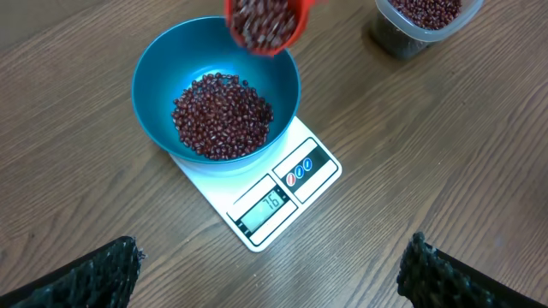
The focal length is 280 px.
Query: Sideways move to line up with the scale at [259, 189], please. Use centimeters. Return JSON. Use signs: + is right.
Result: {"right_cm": -1.9}
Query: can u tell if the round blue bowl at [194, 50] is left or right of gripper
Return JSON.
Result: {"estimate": "left"}
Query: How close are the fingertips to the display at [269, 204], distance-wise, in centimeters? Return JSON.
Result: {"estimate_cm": 23.4}
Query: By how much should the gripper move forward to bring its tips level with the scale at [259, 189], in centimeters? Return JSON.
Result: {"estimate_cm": 20.7}
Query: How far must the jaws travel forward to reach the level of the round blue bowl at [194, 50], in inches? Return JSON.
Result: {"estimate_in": 10.8}
